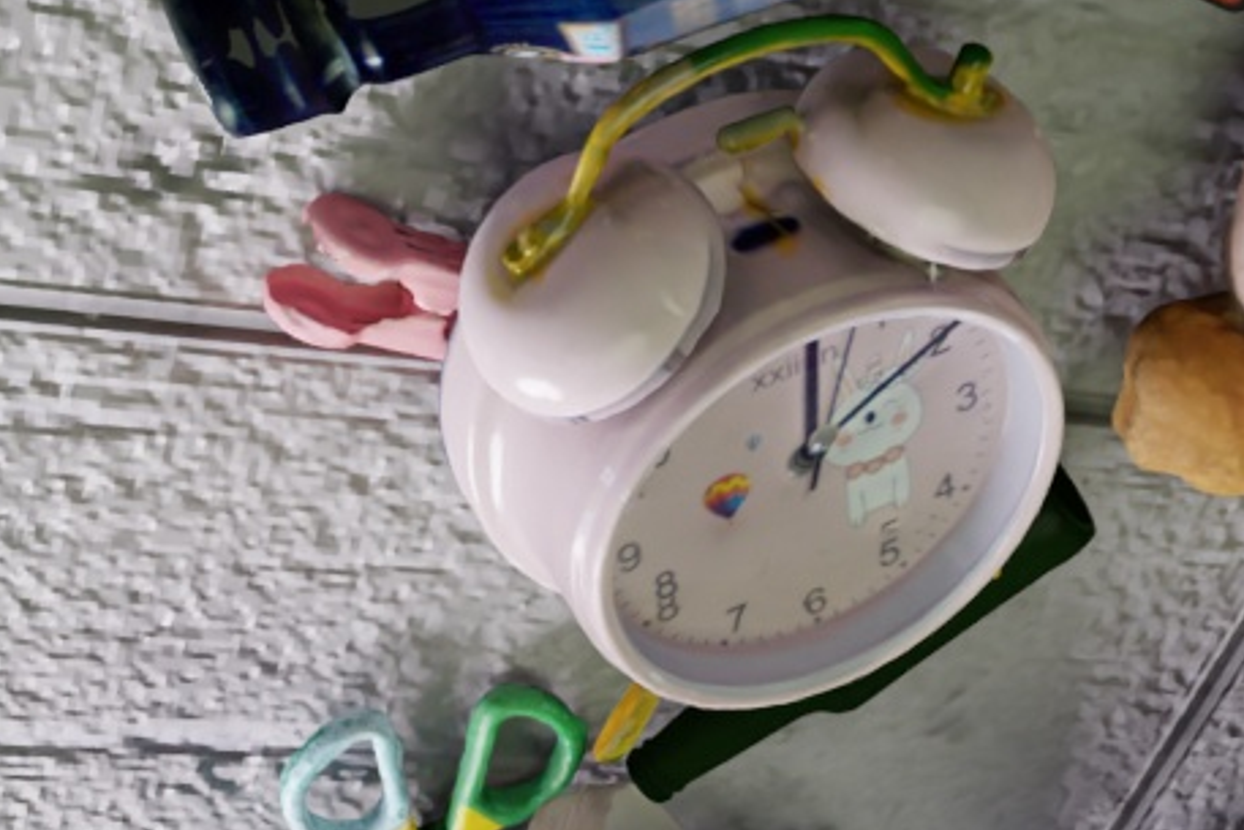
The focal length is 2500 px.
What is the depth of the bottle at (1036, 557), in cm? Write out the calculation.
Opposite edges: (640, 791), (1090, 506)
True size ≈ 12.2 cm
Size in pixels = √((1090 − 640)² + (791 − 506)²) = 533 px
Distance = focal length × true size ÷ size in pixels = 2500 × 12.2 ÷ 533 = 57.2 cm
